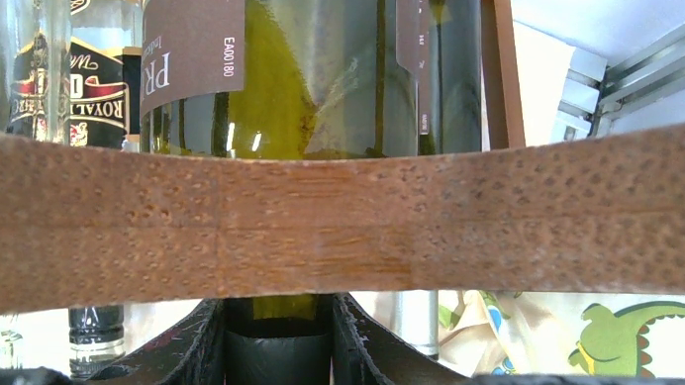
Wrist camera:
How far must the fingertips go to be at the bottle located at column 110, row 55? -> 15.4cm.
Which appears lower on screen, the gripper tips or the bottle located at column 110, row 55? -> The gripper tips.
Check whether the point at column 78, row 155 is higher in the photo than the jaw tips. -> Yes.
